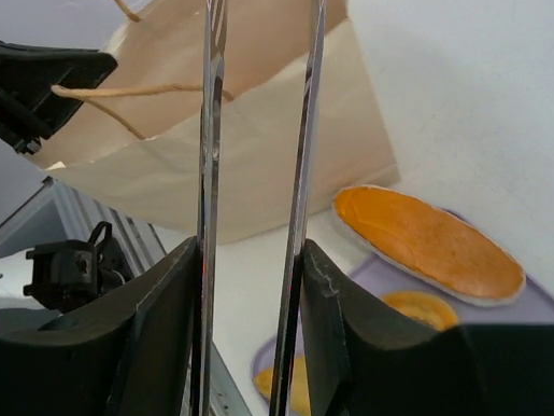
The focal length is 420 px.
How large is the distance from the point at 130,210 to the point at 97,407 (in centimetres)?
36.2

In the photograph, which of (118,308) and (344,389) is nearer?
(344,389)

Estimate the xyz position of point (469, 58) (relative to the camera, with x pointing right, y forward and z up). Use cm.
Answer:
(25.5, 55.7, 19.8)

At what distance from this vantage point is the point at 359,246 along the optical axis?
0.520 m

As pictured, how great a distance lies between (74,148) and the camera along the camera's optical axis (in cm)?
34.6

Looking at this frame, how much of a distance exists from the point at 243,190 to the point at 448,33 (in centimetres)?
38.7

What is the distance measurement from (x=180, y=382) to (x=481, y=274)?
0.385 meters

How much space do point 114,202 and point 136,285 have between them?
12.00 inches

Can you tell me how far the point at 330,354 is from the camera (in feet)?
0.236

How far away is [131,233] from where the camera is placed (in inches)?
26.61

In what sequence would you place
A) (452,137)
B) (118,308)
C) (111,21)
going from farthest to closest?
(111,21) > (452,137) > (118,308)

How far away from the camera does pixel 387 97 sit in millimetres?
582

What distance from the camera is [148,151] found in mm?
308

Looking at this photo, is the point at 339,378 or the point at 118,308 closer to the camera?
the point at 339,378

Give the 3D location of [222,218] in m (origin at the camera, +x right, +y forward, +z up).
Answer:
(-0.063, 0.483, -0.012)

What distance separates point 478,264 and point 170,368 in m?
0.395

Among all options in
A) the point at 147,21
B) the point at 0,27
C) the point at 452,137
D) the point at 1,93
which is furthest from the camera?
the point at 0,27

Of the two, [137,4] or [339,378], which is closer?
[339,378]

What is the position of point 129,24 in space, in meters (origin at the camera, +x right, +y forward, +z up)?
(-0.121, 0.338, 0.150)

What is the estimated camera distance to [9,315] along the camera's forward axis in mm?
696

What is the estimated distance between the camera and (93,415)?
61 millimetres

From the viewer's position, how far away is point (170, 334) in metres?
0.099

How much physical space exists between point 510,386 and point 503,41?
24.78 inches
